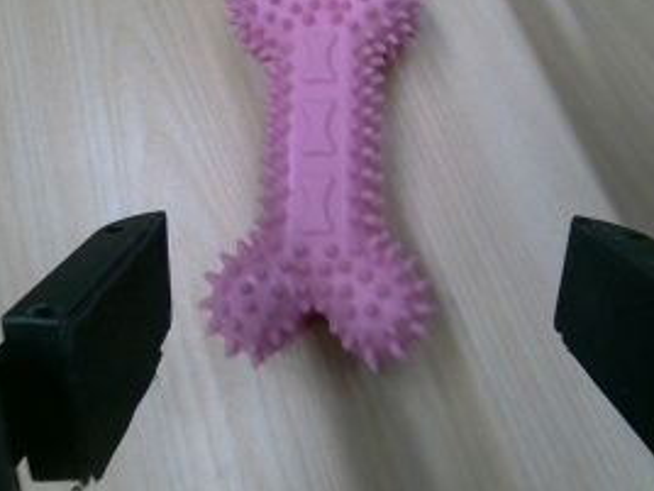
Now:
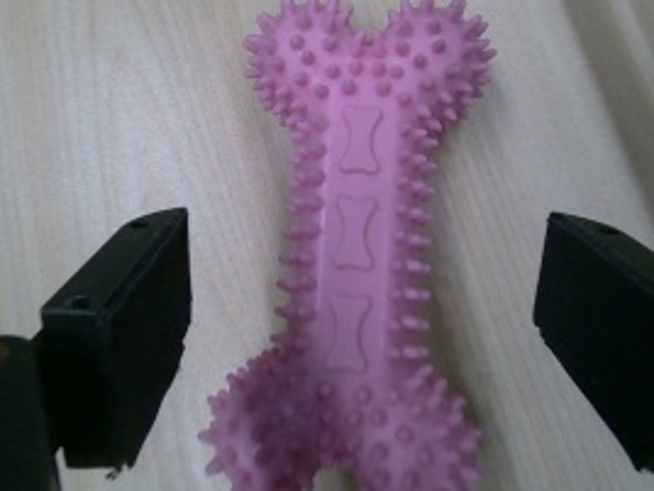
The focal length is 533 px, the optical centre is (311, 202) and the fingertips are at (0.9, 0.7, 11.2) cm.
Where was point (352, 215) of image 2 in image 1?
[315, 114]
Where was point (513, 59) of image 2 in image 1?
[447, 4]
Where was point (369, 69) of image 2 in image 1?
[324, 5]
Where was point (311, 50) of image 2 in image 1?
out of view
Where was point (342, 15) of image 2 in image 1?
out of view
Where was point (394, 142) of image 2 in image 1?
[346, 57]
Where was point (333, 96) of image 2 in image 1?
[296, 27]
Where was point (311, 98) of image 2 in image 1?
[278, 30]
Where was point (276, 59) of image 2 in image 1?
[250, 2]
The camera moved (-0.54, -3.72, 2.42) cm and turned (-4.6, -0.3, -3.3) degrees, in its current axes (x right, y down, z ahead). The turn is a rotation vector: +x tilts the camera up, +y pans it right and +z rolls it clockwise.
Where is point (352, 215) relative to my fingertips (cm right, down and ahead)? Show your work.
In image 1: (315, 114)
Lens distortion: small
Corrected for the turn = (315, 114) rotated by (4.6, 0.3, 3.3) degrees = (324, 70)
Shift in y = 70 - 215 = -145 px
Pixels from centre = 70 - 202 = -132 px
Depth = (focal length * move down - pixels from centre * move ahead) / shift = (533 * (-3.72) - (-132) * 2.42) / (-145) = (-1982.76 - (-319.44)) / (-145) = -1663.32 / (-145) = 11.5 cm
Right of the camera = (x - centre x) * depth / focal length = (352 - 311) * 11.5 / 533 = 0.9 cm
Down from the camera = (y - centre y) * depth / focal length = (215 - 202) * 11.5 / 533 = 0.3 cm
Offset = (right, down, depth) - fingertips = (0.9, 0.3, 11.5) - (0.9, 0.7, 11.2) = (0.0, -0.4, 0.3) cm
Between the fingers? yes
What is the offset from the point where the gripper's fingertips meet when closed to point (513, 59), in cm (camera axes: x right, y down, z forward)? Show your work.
In image 1: (447, 4)
Lens distortion: small
Corrected for the turn = (447, 4) rotated by (4.6, 0.3, 3.3) degrees = (467, -38)
Shift in y = -38 - 59 = -97 px
Pixels from centre = -38 - 202 = -240 px
Depth = (focal length * move down - pixels from centre * move ahead) / shift = (533 * (-3.72) - (-240) * 2.42) / (-97) = (-1982.76 - (-580.8)) / (-97) = -1401.96 / (-97) = 14.5 cm
Right of the camera = (x - centre x) * depth / focal length = (513 - 311) * 14.5 / 533 = 5.5 cm
Down from the camera = (y - centre y) * depth / focal length = (59 - 202) * 14.5 / 533 = -3.9 cm
Offset = (right, down, depth) - fingertips = (5.5, -3.9, 14.5) - (0.9, 0.7, 11.2) = (4.6, -4.6, 3.3) cm
Between the fingers? no
